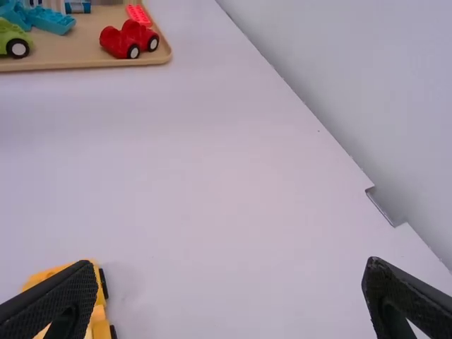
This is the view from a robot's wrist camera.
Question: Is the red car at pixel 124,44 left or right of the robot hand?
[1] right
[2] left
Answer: 2

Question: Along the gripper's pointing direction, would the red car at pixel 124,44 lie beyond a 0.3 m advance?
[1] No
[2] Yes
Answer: 2

